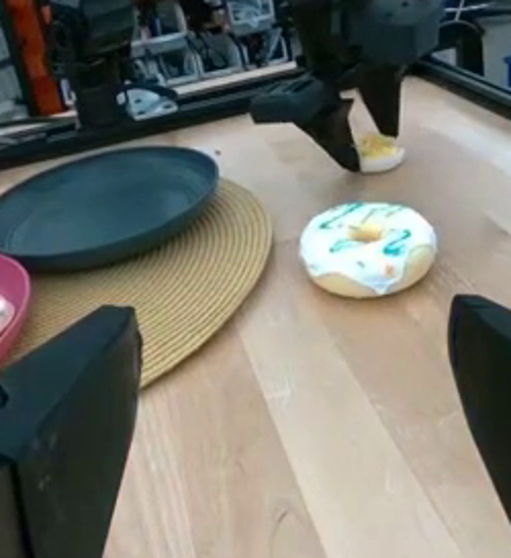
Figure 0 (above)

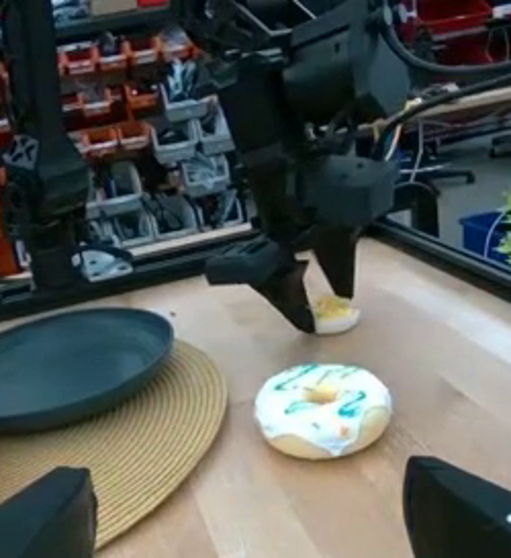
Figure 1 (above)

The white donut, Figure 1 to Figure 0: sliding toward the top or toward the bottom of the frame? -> toward the top
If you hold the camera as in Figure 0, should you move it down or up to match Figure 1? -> up
